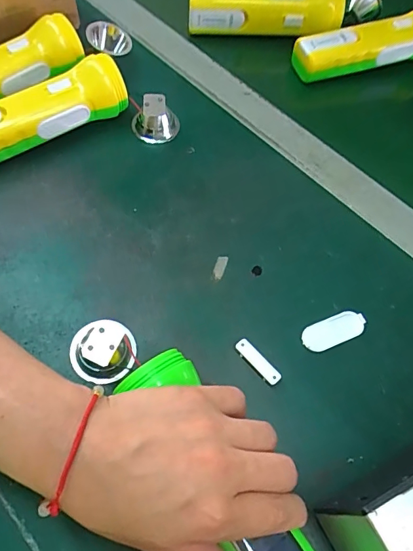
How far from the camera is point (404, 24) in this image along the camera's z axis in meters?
0.490

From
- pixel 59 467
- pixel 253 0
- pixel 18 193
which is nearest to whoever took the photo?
pixel 59 467

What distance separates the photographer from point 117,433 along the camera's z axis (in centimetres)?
21.0

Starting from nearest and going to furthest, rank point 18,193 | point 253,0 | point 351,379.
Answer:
point 351,379, point 18,193, point 253,0

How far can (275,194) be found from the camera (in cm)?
39.3

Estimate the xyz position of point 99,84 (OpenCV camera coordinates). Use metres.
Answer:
(-0.094, -0.166, 0.376)

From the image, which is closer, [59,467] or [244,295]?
[59,467]

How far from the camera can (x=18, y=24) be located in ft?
1.310

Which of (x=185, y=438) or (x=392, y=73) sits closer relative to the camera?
(x=185, y=438)

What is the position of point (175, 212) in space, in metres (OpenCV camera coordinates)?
(-0.027, -0.054, 0.370)

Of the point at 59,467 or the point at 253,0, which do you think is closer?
the point at 59,467

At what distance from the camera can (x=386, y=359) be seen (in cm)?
32.7

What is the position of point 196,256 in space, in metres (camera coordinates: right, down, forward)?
(-0.008, -0.015, 0.351)

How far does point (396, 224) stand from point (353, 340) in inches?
4.86

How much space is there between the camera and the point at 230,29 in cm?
50.3

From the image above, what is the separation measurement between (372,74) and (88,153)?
1.106ft

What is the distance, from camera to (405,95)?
1.802 ft

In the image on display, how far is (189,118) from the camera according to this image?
42.2cm

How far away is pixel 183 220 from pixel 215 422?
0.626ft

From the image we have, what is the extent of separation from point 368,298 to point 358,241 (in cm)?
5.6

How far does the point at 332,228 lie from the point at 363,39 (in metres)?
0.240

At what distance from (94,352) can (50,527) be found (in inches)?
4.17

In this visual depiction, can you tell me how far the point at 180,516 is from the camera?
0.194 meters
